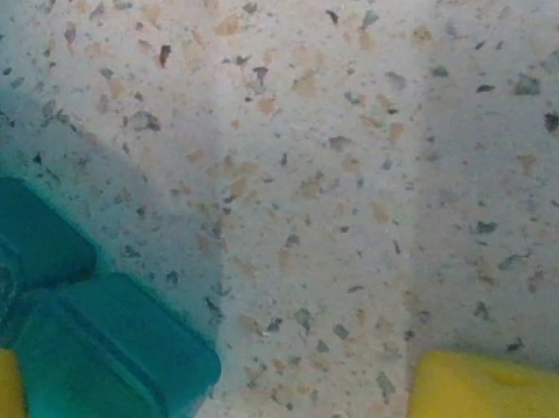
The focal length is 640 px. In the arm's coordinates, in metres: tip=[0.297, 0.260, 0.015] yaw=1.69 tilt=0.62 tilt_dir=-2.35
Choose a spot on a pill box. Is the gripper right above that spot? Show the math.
Pill box: pixel (95, 356)
Where the gripper would land: (248, 356)
Offset right in the image ≈ -0.016 m
Offset up in the image ≈ 0.004 m
Image right, in the arm's axes = (cos(yaw), sin(yaw)) = (cos(1.69), sin(1.69)) = (-0.119, 0.993)
Image up, in the arm's axes = (-sin(yaw), cos(yaw)) = (-0.993, -0.119)
Move = offset right · image right + offset up · image up = -0.016 · (-0.119, 0.993) + 0.004 · (-0.993, -0.119) = (-0.002, -0.016) m
Target = tip + move = (0.297, 0.260) + (-0.002, -0.016) = (0.295, 0.244) m
Length of the move = √((-0.002)² + (-0.016)²) = 0.016 m
Lined up (within 0.02 m)? 0.016 < 0.02, so yes
